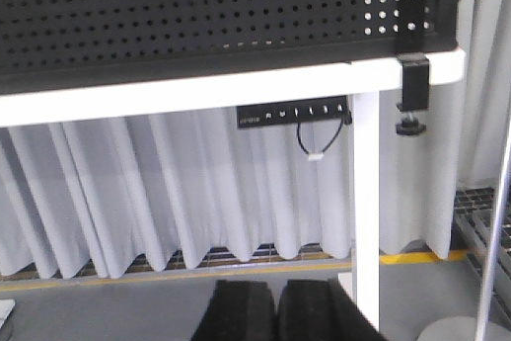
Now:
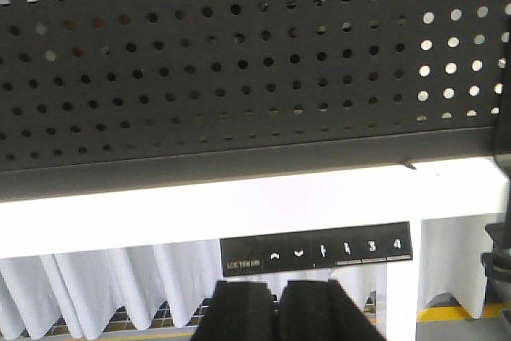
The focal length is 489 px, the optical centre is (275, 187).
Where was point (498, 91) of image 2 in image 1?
[396, 15]
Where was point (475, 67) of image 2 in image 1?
[382, 0]
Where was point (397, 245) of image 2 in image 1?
[340, 109]
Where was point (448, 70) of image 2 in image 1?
[366, 2]
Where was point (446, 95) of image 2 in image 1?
[366, 17]
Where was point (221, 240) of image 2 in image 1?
[235, 106]
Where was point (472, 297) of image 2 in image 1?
[439, 240]
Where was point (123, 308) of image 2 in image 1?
[143, 255]
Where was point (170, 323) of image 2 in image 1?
[182, 266]
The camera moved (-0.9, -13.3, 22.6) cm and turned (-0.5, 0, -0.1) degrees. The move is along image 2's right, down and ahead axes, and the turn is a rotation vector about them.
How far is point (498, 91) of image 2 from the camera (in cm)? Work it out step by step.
Match in image 1: (396, 15)
Lens distortion: small
Without the rotation = (396, 15) rotated by (0.5, 0, 0.1) degrees = (397, 10)
Disparity in x = 397 − 498 = -101 px
Pixels from centre = 397 − 275 = 122 px
Depth = (focal length × move right − pixels from centre × move ahead) ÷ disparity = (489 × (-0.9) − 122 × 22.6) ÷ (-101) = (-440.1 − 2757.2) ÷ (-101) = -3197.3 ÷ (-101) = 31.7 cm
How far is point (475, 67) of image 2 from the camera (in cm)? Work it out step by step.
Match in image 1: (382, 0)
Lens distortion: small
Without the rotation = (382, 0) rotated by (0.5, 0, 0.1) degrees = (383, -5)
Disparity in x = 383 − 475 = -92 px
Pixels from centre = 383 − 275 = 108 px
Depth = (focal length × move right − pixels from centre × move ahead) ÷ disparity = (489 × (-0.9) − 108 × 22.6) ÷ (-92) = (-440.1 − 2440.8) ÷ (-92) = -2880.9 ÷ (-92) = 31.3 cm
